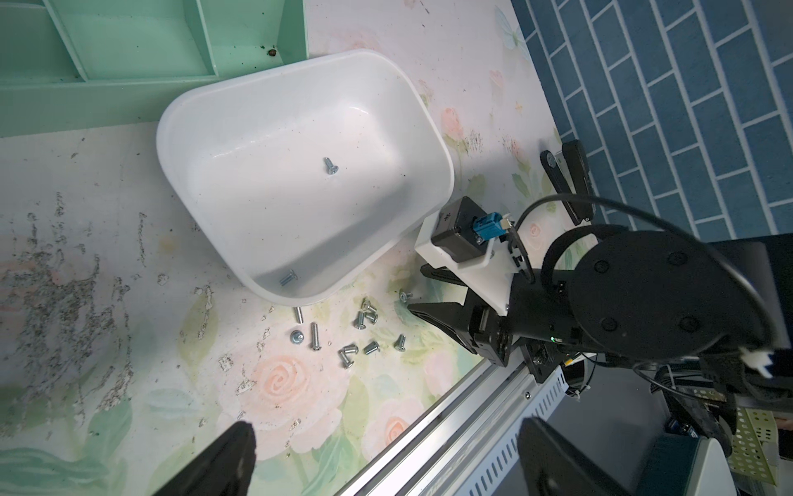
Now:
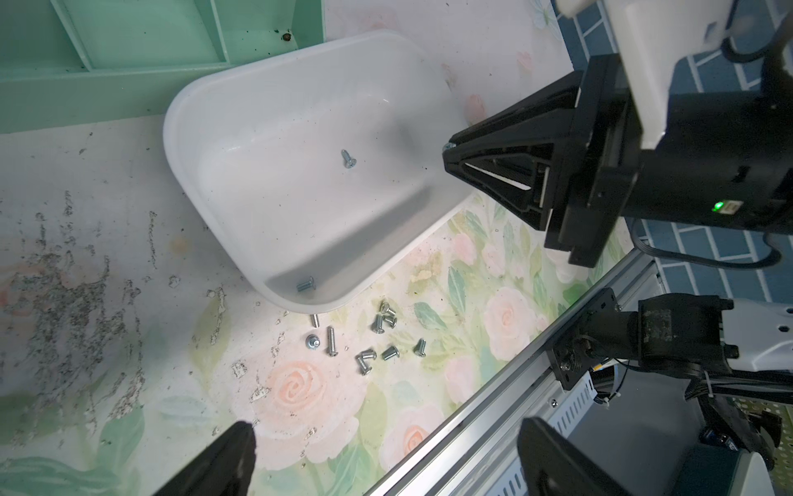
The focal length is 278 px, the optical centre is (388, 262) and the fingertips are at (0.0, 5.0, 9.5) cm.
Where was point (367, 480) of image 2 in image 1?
[350, 469]
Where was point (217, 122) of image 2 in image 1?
[206, 130]
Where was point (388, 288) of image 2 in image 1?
[369, 286]
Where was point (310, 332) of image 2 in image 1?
[294, 328]
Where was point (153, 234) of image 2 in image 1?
[143, 235]
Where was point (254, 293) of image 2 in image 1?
[240, 290]
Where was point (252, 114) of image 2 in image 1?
[239, 123]
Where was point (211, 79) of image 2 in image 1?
[202, 90]
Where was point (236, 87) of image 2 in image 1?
[225, 98]
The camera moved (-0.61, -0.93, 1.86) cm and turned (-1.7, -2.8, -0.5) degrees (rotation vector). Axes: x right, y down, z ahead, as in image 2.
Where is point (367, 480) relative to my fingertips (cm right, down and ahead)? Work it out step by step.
Match in image 1: (350, 469)
Lens distortion: small
Without the rotation = (350, 469) rotated by (1.7, 2.8, 0.5) degrees = (363, 455)
Disparity in y = 455 - 480 = -25 px
Pixels from centre = 455 - 262 = 193 px
Depth = (focal length * move down - pixels from centre * move ahead) / disparity = (278 * (-0.93) - 193 * 1.86) / (-25) = (-258.54 - 358.98) / (-25) = -617.52 / (-25) = 24.7 cm
Right of the camera ≈ -1.8 cm
Down from the camera ≈ 18.1 cm
From the fingertips = (right, down, depth) - fingertips = (-1.8, 18.1, 24.7) - (0.0, 5.0, 9.5) = (-1.8, 13.1, 15.2) cm
Between the fingers? no
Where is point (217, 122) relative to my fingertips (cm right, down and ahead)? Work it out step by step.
Match in image 1: (206, 130)
Lens distortion: small
Without the rotation = (206, 130) rotated by (1.7, 2.8, 0.5) degrees = (224, 122)
Disparity in x = 224 - 217 = 7 px, too small to triangulate
Depth ≈ 20.6 cm
Right of the camera ≈ -12.7 cm
Down from the camera ≈ -9.7 cm
From the fingertips = (right, down, depth) - fingertips = (-12.7, -9.7, 20.6) - (0.0, 5.0, 9.5) = (-12.7, -14.7, 11.1) cm
Between the fingers? no
